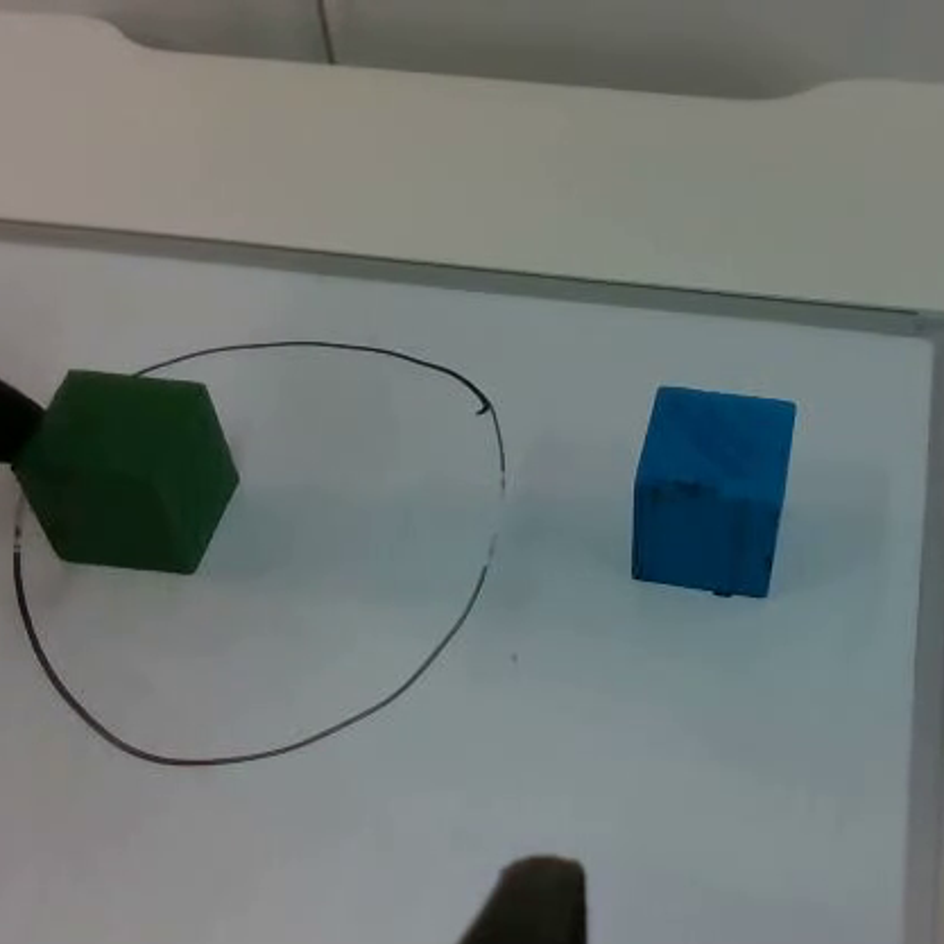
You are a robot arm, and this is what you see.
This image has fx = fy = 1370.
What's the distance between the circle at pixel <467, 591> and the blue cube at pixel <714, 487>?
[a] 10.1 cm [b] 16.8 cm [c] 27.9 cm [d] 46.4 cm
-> [a]
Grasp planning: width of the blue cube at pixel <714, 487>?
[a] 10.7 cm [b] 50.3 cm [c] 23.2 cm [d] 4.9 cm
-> [d]
